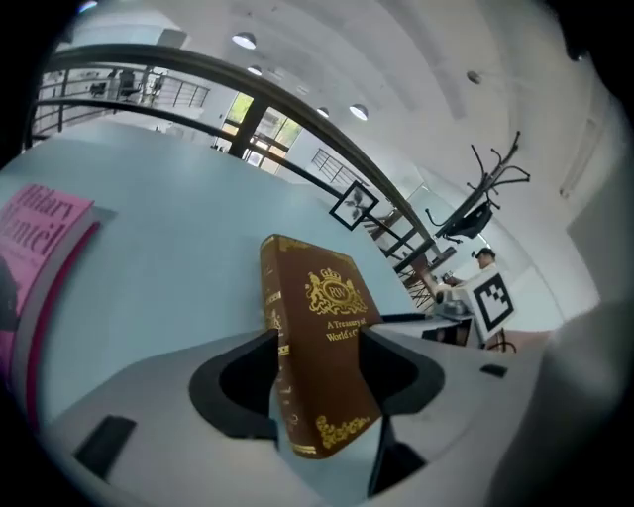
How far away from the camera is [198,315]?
112 mm

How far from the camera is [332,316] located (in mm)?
155

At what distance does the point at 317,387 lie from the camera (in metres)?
0.096

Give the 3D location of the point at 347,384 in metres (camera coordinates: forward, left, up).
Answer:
(0.117, -0.028, -0.128)

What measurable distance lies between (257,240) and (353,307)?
175 mm

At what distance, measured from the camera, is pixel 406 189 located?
11.491 ft

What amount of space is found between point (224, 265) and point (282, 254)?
7.4 centimetres

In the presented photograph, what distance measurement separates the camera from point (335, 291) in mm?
184

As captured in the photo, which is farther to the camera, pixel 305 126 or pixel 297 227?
pixel 305 126

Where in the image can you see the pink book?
[40,238]

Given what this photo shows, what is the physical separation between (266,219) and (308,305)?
202 mm

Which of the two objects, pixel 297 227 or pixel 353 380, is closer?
pixel 353 380

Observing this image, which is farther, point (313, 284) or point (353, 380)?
point (313, 284)

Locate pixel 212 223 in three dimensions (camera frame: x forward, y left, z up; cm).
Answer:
(19.1, 15.7, 4.5)

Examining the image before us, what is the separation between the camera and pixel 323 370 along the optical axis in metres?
0.109

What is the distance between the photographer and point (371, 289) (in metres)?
0.354

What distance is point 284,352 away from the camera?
0.107 m

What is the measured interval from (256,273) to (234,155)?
1.761 feet
